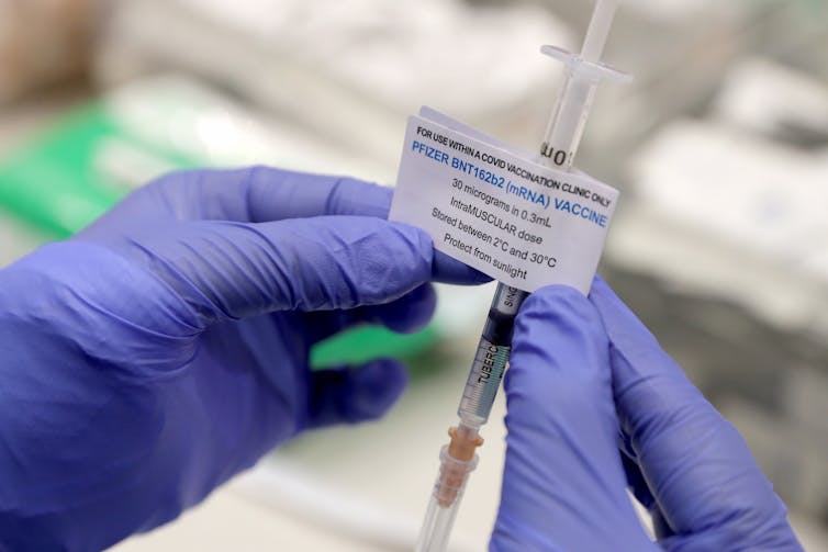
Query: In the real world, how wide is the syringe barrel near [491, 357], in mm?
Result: 7 millimeters.
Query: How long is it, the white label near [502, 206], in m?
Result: 0.045 meters.
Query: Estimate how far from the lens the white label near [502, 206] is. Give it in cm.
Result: 27.8 centimeters.
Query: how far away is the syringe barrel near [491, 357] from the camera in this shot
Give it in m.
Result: 0.293 meters.
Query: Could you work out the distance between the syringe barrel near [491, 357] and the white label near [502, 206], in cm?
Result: 3.6 centimeters.
